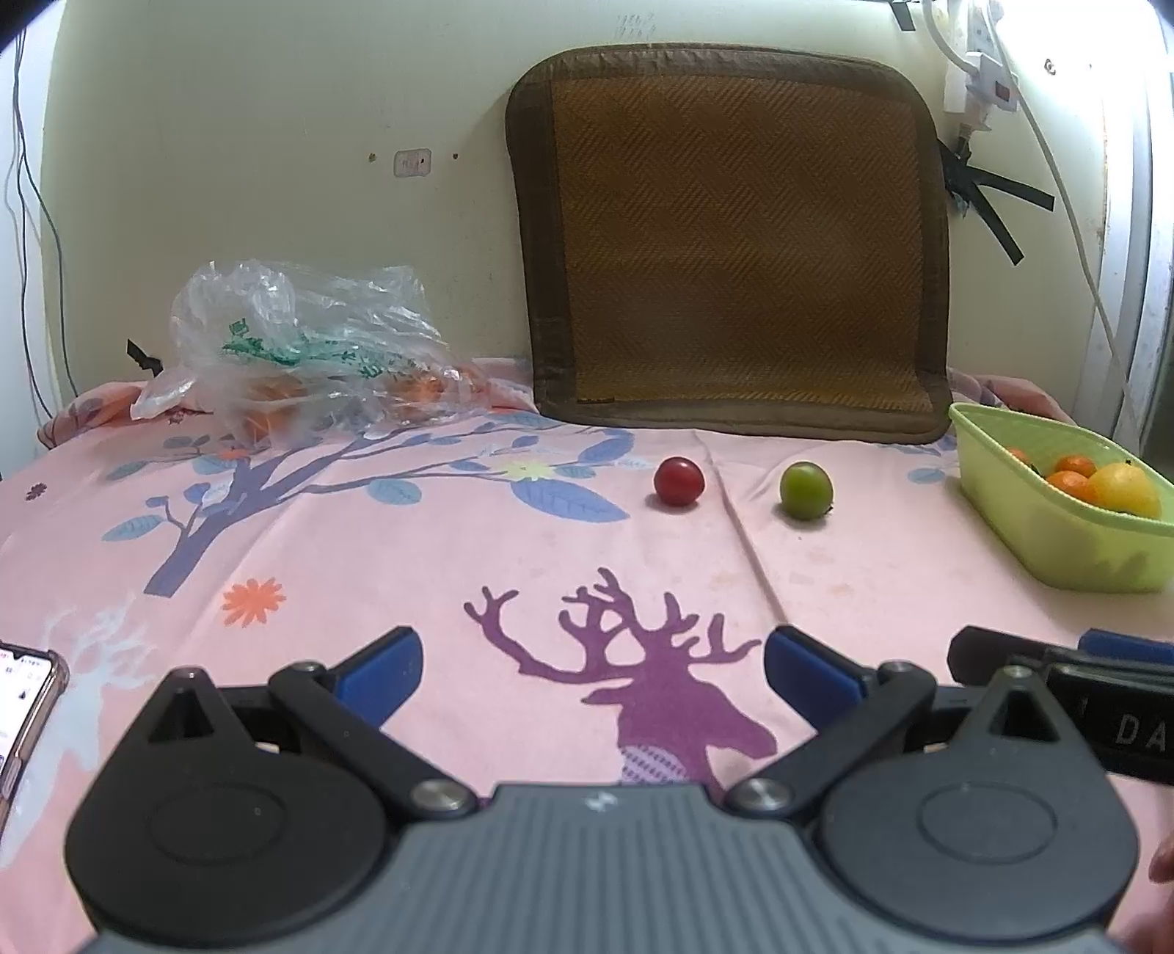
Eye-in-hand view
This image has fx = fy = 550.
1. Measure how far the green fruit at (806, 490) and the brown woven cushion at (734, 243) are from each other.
25.1 cm
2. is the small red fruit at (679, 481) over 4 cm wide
No
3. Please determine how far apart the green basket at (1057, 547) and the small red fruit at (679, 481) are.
20.8 cm
